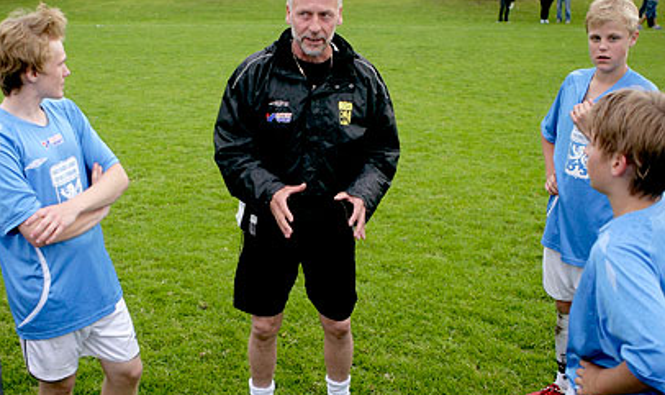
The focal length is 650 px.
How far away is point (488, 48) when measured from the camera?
20390mm

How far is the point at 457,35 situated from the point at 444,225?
16.8 metres

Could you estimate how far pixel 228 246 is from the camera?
7.09 metres

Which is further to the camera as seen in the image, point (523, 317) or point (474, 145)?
point (474, 145)

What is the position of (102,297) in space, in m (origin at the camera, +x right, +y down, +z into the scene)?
(-1.24, 0.54, 3.36)

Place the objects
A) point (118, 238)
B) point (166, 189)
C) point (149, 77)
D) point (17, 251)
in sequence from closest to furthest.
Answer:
point (17, 251), point (118, 238), point (166, 189), point (149, 77)

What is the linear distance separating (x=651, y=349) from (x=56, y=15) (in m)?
3.11

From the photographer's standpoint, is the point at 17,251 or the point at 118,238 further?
the point at 118,238

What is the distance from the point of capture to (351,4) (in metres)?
31.6

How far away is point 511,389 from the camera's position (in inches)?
189

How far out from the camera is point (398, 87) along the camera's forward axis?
1492 centimetres

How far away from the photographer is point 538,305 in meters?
6.02

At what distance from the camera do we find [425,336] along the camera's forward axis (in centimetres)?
548

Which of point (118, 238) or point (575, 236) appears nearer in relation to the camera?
point (575, 236)

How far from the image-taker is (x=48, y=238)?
298 centimetres

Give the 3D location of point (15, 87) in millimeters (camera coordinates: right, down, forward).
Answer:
(-1590, -552, 3136)

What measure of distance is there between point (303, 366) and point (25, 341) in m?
2.31

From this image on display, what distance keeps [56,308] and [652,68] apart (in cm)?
1681

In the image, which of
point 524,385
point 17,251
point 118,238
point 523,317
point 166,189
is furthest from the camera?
point 166,189

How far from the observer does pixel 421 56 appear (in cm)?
1903

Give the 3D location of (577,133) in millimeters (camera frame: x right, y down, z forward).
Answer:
(1504, -388, 4213)

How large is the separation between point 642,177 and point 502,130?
9299mm

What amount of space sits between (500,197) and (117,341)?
20.4ft
